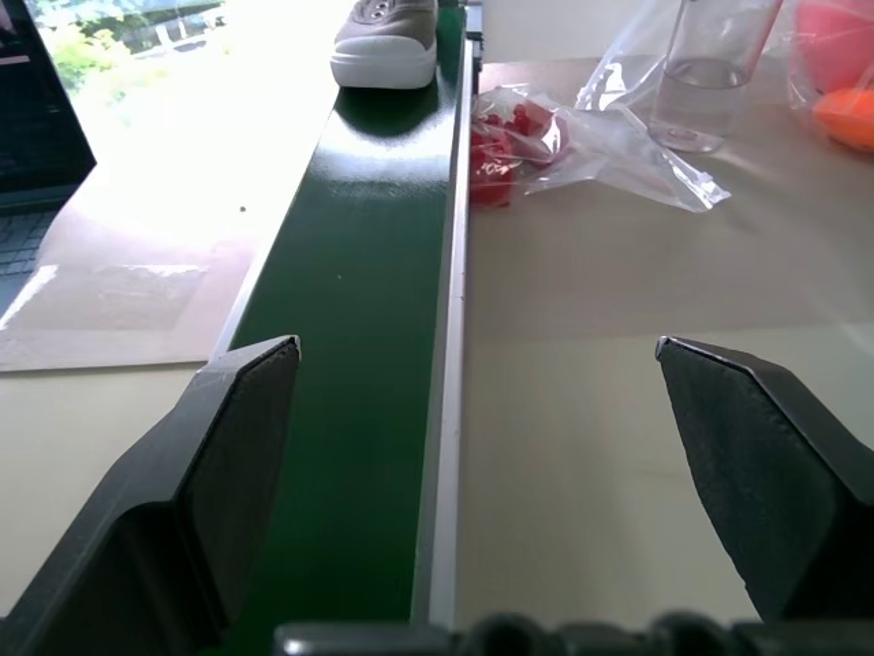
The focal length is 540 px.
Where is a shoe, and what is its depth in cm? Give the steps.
Location: (387, 40)
Edges: (335, 44), (436, 44)
Span in pixels = 436 − 335 = 101 px
Physical span ≈ 5.9 cm
Distance = focal length × physical span ÷ span in pixels = 540 × 5.9 ÷ 101 = 31.5 cm
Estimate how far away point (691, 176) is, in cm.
36.5
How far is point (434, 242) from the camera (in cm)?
21.1
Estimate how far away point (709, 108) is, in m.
0.385
